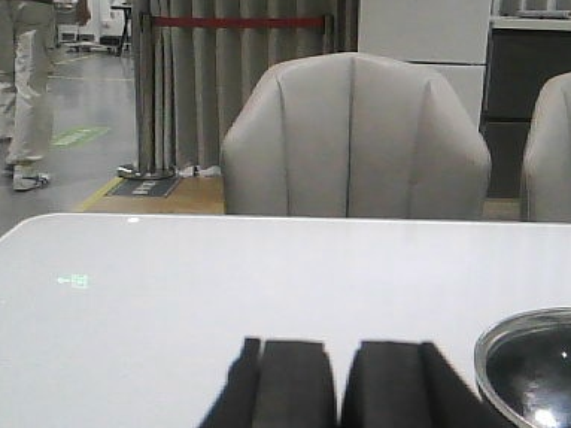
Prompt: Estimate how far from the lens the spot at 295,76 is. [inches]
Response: 53.7 in

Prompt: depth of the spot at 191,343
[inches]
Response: 23.4 in

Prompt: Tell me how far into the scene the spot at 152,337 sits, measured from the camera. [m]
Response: 0.606 m

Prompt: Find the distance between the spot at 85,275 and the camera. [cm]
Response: 73.8 cm

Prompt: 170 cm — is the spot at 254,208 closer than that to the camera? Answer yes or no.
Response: Yes

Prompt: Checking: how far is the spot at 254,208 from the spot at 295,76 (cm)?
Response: 26.2 cm

